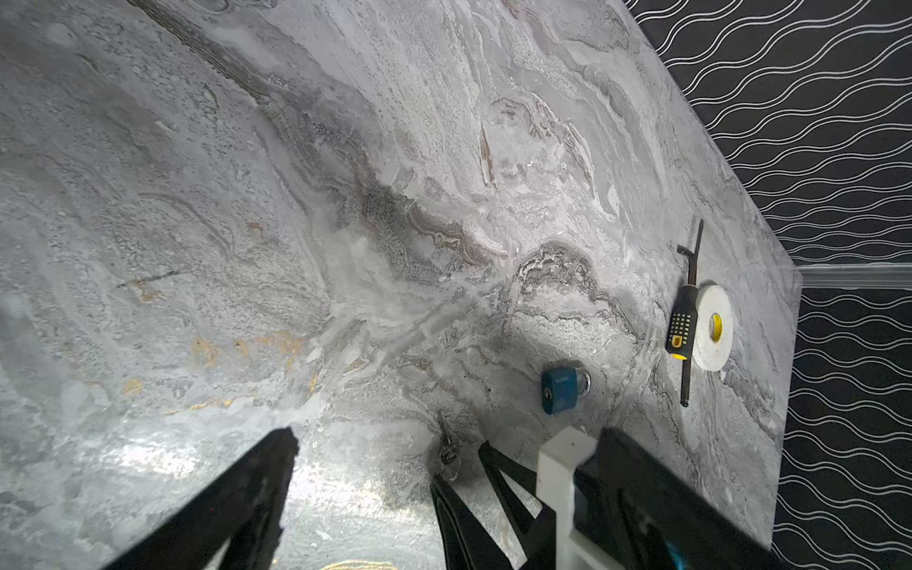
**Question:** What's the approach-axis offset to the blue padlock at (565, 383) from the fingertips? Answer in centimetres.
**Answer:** 16.8

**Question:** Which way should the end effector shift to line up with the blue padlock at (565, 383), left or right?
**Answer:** right

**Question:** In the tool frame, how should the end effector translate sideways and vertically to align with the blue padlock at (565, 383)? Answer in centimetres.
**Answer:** 11.7 to the right and 14.6 down

